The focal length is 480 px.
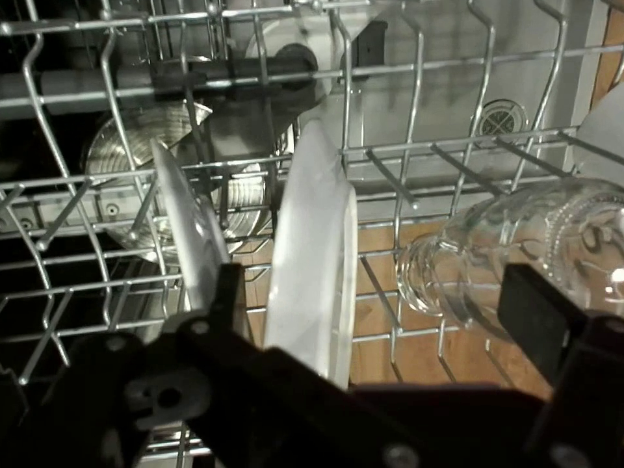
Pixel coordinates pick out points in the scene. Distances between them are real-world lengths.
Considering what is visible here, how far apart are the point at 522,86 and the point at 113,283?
2.101 feet

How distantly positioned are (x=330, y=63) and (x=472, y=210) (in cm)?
12.9

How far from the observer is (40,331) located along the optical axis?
1.099ft

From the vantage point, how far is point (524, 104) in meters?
0.726

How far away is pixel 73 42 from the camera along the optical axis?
0.610 meters

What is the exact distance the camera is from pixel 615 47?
0.915ft

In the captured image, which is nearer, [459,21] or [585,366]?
[585,366]

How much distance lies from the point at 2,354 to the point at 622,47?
0.450 meters

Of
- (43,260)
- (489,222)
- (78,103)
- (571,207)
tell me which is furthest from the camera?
(43,260)

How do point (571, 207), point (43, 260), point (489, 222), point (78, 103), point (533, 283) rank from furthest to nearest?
point (43, 260) > point (78, 103) > point (489, 222) > point (571, 207) > point (533, 283)

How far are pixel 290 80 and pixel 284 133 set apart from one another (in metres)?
0.079

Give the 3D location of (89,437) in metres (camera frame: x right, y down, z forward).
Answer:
(-0.038, 0.035, 0.080)

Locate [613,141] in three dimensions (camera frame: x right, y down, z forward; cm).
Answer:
(17.1, -5.3, 28.2)

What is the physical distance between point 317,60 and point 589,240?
0.187 meters

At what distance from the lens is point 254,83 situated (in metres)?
0.264

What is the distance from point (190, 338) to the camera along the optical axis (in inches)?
4.33

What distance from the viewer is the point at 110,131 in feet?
1.520

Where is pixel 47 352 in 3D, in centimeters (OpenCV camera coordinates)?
(-20.2, 9.1, 35.3)

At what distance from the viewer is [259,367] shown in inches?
3.66

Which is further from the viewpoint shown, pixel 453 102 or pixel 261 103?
pixel 453 102

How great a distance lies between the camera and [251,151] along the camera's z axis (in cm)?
32.9

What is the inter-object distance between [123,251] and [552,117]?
651 millimetres

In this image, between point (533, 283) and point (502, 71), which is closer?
point (533, 283)
